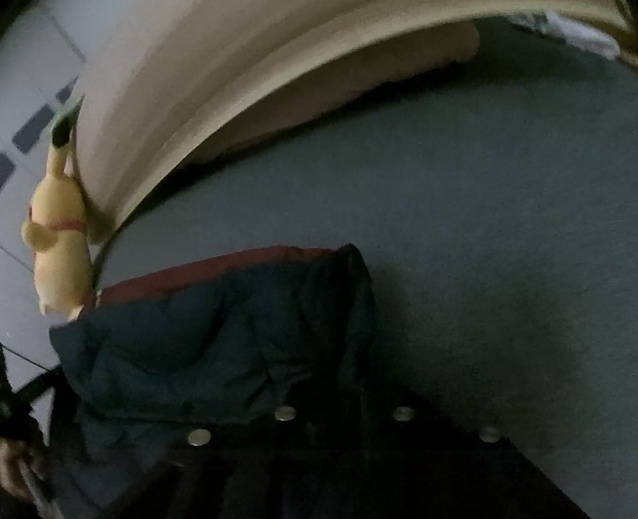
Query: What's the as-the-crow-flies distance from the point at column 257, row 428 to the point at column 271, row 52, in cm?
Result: 28.2 cm
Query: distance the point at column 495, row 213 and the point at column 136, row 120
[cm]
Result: 39.3 cm
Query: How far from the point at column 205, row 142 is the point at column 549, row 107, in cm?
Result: 38.6 cm
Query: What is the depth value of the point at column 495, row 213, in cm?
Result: 14.0 cm
